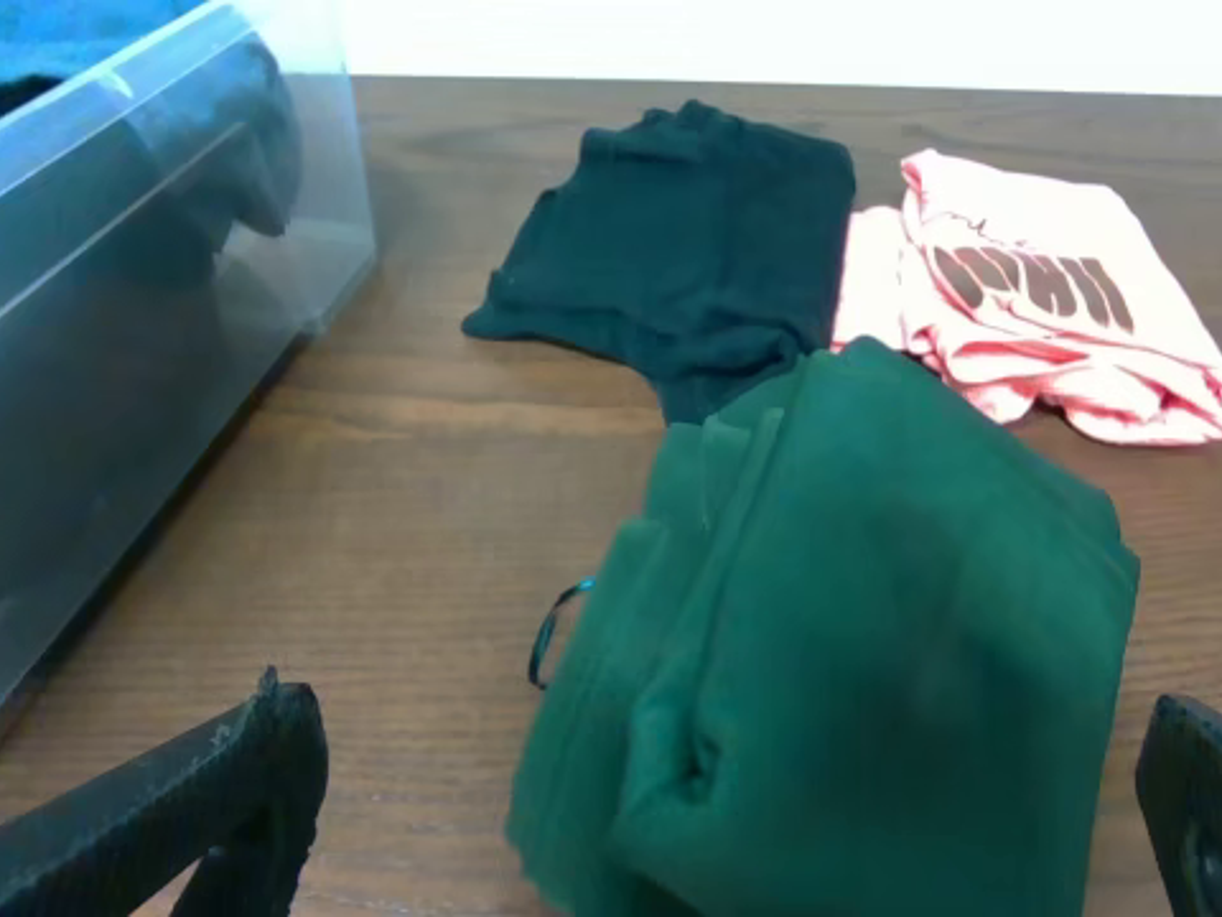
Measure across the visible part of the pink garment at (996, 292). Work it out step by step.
Physical size ~ 15.7 cm
Opposite edges: (845, 261), (1209, 337)
Size in the image = sqrt((1209 - 845)**2 + (337 - 261)**2) = 372 px
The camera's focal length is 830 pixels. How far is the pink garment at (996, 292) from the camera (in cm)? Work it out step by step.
Distance = focal length * physical size / size in the image = 830 * 15.7 / 372 = 35.0 cm
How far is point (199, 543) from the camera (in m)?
0.275
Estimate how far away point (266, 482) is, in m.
0.295
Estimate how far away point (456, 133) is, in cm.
49.4
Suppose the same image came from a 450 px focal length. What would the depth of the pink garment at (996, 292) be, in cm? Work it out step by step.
Distance = focal length * physical size / size in the image = 450 * 15.7 / 372 = 19.0 cm
